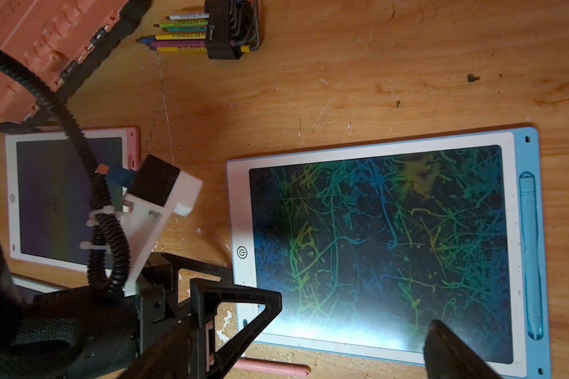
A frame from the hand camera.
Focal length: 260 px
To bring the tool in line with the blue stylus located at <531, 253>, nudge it right.
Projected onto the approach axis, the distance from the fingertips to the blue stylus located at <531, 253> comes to 10cm.
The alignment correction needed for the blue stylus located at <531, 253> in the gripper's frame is 17cm right and 5cm down.
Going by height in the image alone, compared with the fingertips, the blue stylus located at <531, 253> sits higher.
